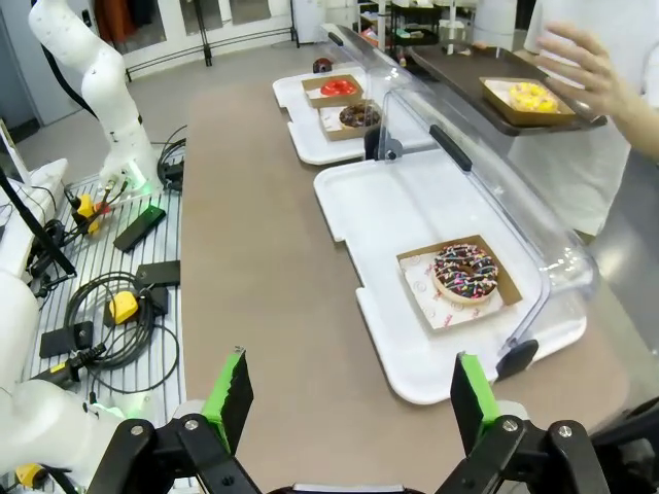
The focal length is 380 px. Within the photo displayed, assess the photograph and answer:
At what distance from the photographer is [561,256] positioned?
30.8cm

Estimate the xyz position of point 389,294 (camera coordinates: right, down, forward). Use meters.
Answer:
(0.090, 0.048, 0.481)

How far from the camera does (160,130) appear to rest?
8.049 ft

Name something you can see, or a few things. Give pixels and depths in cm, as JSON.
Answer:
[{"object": "sprinkled donut", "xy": [465, 271], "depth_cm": 47.3}]

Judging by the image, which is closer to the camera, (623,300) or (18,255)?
(18,255)

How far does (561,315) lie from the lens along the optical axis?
41.0 centimetres

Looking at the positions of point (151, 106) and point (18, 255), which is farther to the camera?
point (151, 106)

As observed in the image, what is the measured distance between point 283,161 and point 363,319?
1.267ft

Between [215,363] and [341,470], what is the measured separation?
0.671 feet

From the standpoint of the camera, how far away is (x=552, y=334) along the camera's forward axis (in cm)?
40.3

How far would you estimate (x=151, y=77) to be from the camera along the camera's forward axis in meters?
3.42

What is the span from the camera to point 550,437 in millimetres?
77

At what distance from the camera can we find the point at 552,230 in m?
0.32

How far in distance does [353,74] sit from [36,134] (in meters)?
3.92

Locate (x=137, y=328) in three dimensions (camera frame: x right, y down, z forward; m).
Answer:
(-0.336, 0.131, 0.630)

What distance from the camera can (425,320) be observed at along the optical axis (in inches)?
17.68

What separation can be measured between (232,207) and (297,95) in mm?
424

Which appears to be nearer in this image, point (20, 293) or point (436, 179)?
point (20, 293)
